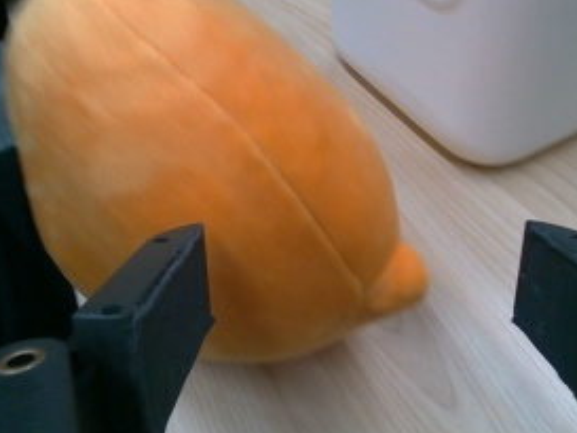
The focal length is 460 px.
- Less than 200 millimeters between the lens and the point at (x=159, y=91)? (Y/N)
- Y.
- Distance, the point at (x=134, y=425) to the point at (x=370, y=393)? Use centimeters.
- 13.1 centimeters.
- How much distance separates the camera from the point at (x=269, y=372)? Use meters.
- 0.189 meters.
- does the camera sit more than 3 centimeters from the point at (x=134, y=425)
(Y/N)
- Y.
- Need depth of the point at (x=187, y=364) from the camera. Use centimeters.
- 8.5 centimeters.
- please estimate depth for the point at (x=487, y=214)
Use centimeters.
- 23.0 centimeters.
